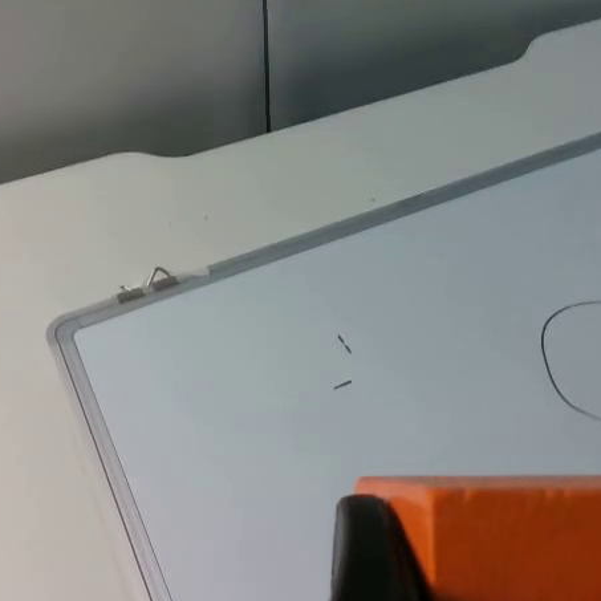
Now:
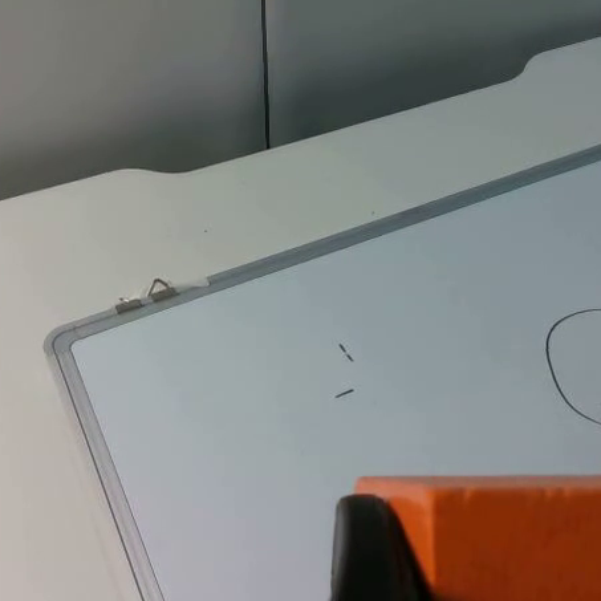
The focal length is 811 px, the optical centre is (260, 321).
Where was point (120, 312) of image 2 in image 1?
[121, 301]
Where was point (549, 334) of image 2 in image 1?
[545, 328]
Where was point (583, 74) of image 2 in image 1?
[584, 58]
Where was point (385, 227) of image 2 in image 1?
[384, 216]
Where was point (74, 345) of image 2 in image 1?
[77, 334]
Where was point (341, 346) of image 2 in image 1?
[339, 337]
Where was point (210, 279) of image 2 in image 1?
[210, 268]
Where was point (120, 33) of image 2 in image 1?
[119, 16]
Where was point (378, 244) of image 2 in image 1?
[378, 234]
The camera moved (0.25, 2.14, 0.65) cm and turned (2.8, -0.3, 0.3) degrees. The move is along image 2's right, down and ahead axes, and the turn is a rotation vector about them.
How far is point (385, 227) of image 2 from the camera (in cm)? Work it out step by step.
Match in image 1: (384, 216)
Lens distortion: small
With the camera's turn undone = (384, 216) rotated by (-2.8, 0.3, -0.3) degrees = (387, 255)
Parallax in y = 255 - 227 = 28 px
Pixels from centre = 255 - 321 = -66 px
Depth = (focal length * move down - pixels from centre * move ahead) / parallax = (811 * 2.14 - (-66) * 0.65) / 28 = (1735.54 - (-42.9)) / 28 = 1778.44 / 28 = 63.5 cm
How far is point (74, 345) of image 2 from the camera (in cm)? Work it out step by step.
Match in image 1: (77, 334)
Lens distortion: small
With the camera's turn undone = (77, 334) rotated by (-2.8, 0.3, -0.3) degrees = (81, 375)
Parallax in y = 375 - 345 = 30 px
Pixels from centre = 375 - 321 = 54 px
Depth = (focal length * move down - pixels from centre * move ahead) / parallax = (811 * 2.14 - 54 * 0.65) / 30 = (1735.54 - 35.1) / 30 = 1700.44 / 30 = 56.7 cm
